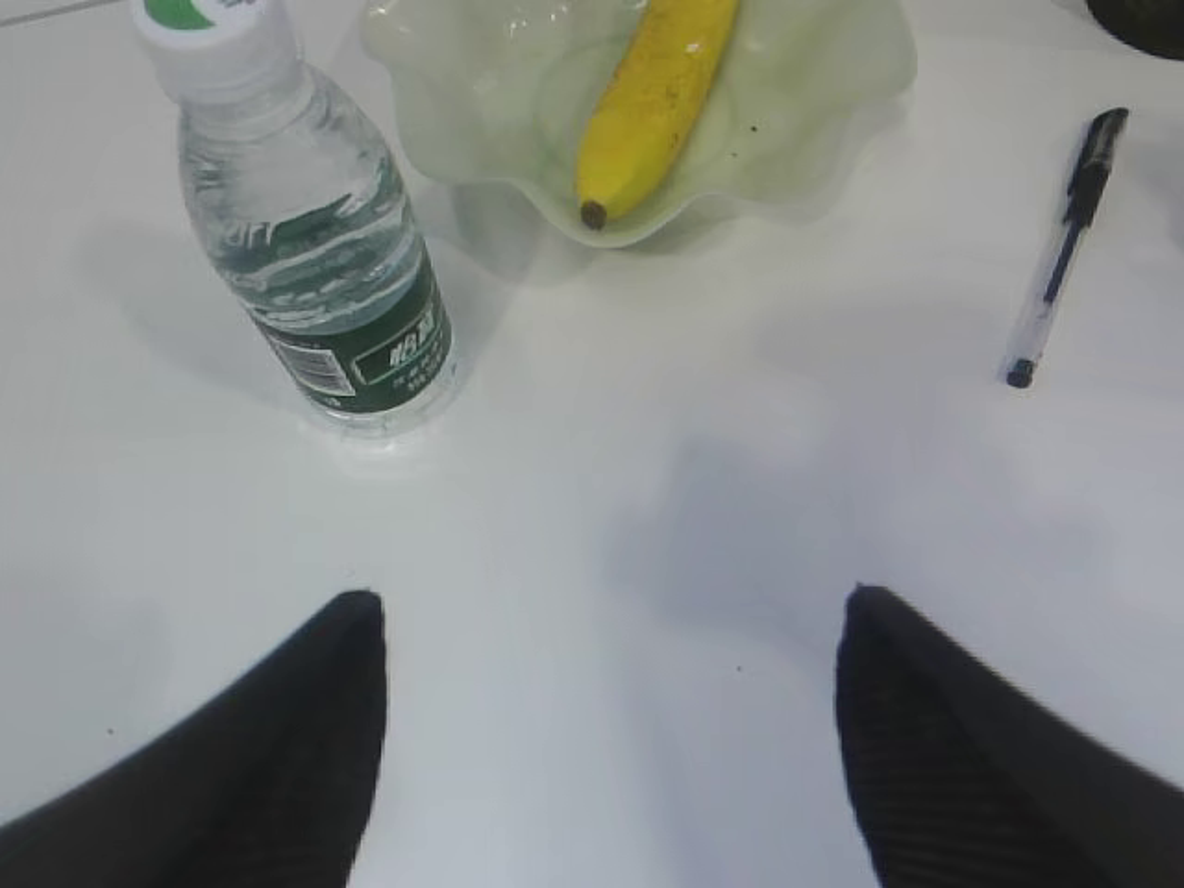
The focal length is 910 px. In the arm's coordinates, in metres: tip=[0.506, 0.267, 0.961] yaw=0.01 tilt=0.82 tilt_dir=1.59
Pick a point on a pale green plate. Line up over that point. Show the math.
Pale green plate: pixel (500, 78)
Where the gripper would land: (601, 774)
Gap right in the picture ≈ -0.049 m
Gap up in the picture ≈ 0.296 m
Picture right, in the arm's axes = (cos(yaw), sin(yaw)) = (cos(0.01), sin(0.01)) = (1.000, 0.010)
Picture up, in the arm's axes = (-sin(yaw), cos(yaw)) = (-0.010, 1.000)
Move = gap right * picture right + gap up * picture up = -0.049 * (1.000, 0.010) + 0.296 * (-0.010, 1.000) = (-0.052, 0.296) m
New position = tip + move = (0.506, 0.267) + (-0.052, 0.296) = (0.454, 0.563) m
Distance to move = sqrt((-0.052)^2 + 0.296^2) = 0.301 m
Already lined up (within 0.02 m)? 0.301 >= 0.02, so no
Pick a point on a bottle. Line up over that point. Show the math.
Bottle: pixel (302, 221)
Where the gripper would land: (601, 774)
Gap right in the picture ≈ -0.080 m
Gap up in the picture ≈ 0.124 m
Picture right, in the arm's axes = (cos(yaw), sin(yaw)) = (cos(0.01), sin(0.01)) = (1.000, 0.010)
Picture up, in the arm's axes = (-sin(yaw), cos(yaw)) = (-0.010, 1.000)
Move = gap right * picture right + gap up * picture up = -0.080 * (1.000, 0.010) + 0.124 * (-0.010, 1.000) = (-0.081, 0.123) m
New position = tip + move = (0.506, 0.267) + (-0.081, 0.123) = (0.425, 0.390) m
Distance to move = sqrt((-0.081)^2 + 0.123^2) = 0.147 m
Already lined up (within 0.02 m)? 0.147 >= 0.02, so no
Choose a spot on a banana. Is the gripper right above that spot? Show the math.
Banana: pixel (652, 102)
Where the gripper would land: (601, 774)
Gap right in the picture ≈ 0.017 m
Gap up in the picture ≈ 0.250 m
Picture right, in the arm's axes = (cos(yaw), sin(yaw)) = (cos(0.01), sin(0.01)) = (1.000, 0.010)
Picture up, in the arm's axes = (-sin(yaw), cos(yaw)) = (-0.010, 1.000)
Move = gap right * picture right + gap up * picture up = 0.017 * (1.000, 0.010) + 0.250 * (-0.010, 1.000) = (0.015, 0.250) m
New position = tip + move = (0.506, 0.267) + (0.015, 0.250) = (0.521, 0.517) m
Distance to move = sqrt(0.015^2 + 0.250^2) = 0.250 m
Lined up (within 0.02 m)? 0.250 >= 0.02, so no
